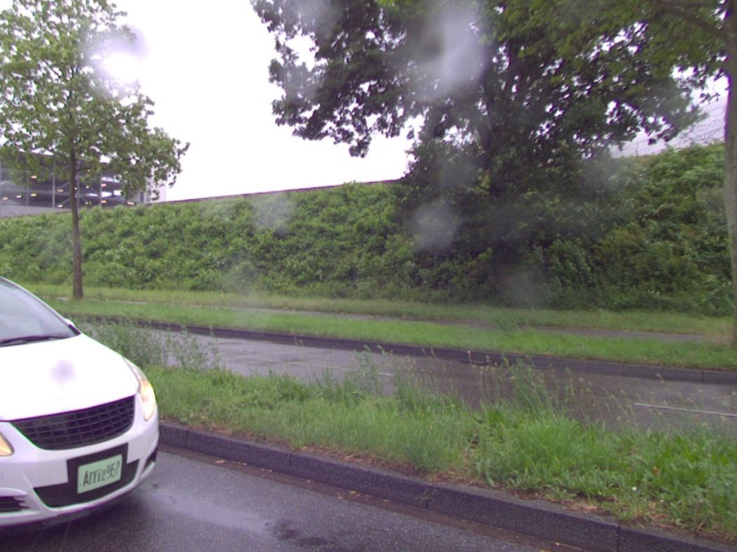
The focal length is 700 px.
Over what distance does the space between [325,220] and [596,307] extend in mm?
15619

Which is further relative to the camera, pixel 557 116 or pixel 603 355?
pixel 557 116

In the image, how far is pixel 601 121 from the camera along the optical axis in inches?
759

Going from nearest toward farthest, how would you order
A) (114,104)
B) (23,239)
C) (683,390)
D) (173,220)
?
(683,390) → (114,104) → (173,220) → (23,239)

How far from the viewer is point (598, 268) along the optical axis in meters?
25.5

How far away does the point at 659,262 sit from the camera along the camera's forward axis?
24.6 metres

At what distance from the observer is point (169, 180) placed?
80.8 feet

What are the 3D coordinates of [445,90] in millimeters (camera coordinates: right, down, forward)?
(2016, -4901, 19434)

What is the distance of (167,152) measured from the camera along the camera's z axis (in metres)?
22.6

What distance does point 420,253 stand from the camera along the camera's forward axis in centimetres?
2522

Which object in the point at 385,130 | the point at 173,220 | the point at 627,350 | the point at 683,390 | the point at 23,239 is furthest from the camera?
the point at 23,239

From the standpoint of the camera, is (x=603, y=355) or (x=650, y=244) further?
(x=650, y=244)

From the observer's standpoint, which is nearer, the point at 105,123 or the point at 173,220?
the point at 105,123

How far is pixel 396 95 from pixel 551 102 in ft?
17.6

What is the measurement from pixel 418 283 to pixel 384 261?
254 cm

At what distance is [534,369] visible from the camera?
12003 millimetres

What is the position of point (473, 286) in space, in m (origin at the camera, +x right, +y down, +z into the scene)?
(3.76, 0.36, 27.14)

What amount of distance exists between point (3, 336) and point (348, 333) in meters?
10.6

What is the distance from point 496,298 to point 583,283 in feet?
9.51

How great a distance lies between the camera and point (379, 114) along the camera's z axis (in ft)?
83.9

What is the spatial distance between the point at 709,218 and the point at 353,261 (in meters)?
13.2

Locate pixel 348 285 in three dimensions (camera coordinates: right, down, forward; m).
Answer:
(-0.92, 0.39, 30.00)

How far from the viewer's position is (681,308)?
74.4 feet
